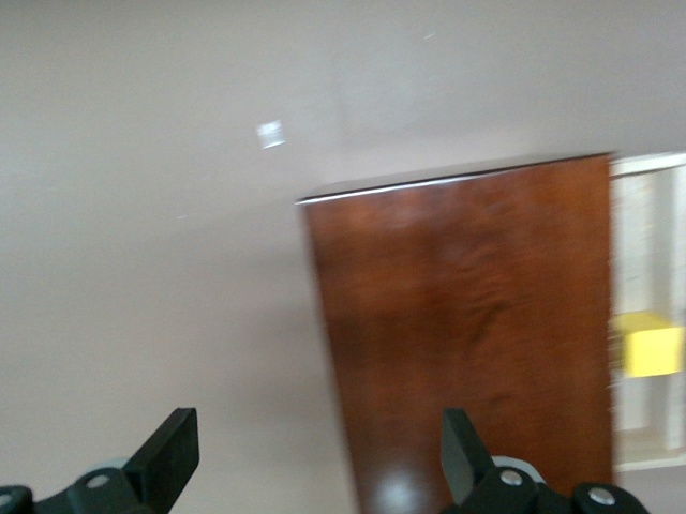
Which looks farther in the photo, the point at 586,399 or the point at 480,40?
the point at 480,40

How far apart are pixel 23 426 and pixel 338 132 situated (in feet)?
2.221

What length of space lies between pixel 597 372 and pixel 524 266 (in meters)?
0.123

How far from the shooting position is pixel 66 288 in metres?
0.602

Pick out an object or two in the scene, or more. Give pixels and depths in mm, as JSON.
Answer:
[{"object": "drawer", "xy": [642, 214], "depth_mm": 535}, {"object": "block", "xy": [652, 349], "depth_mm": 529}, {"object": "box", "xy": [462, 320], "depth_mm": 361}]

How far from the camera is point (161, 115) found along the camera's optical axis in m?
0.539

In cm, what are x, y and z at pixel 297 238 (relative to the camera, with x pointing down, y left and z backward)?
(-3.2, 6.7, -56.8)

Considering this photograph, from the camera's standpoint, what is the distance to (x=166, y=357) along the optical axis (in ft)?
2.034

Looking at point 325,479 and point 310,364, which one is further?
point 325,479

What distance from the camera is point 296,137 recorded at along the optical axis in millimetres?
537

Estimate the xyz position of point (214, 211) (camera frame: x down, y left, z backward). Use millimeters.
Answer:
(-68, 179, -566)

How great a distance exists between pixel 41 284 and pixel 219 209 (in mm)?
296

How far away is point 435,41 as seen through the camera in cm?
50.1

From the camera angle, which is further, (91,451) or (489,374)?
(91,451)

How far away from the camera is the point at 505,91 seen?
1.675ft

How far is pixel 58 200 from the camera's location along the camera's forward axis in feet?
1.879

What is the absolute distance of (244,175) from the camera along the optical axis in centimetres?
55.2

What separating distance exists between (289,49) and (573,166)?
363 mm
